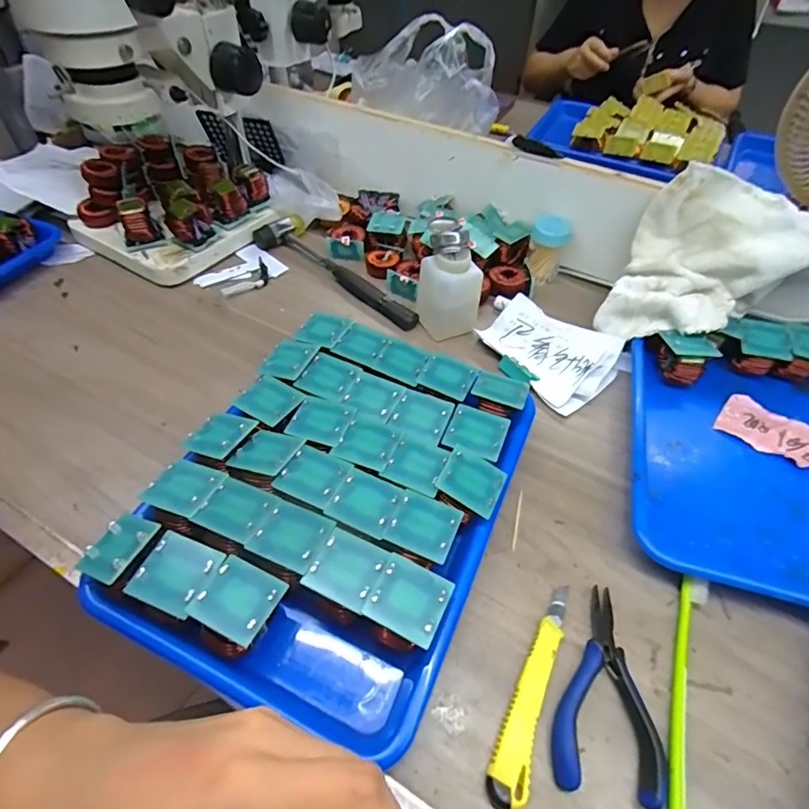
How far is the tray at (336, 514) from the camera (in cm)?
38.8
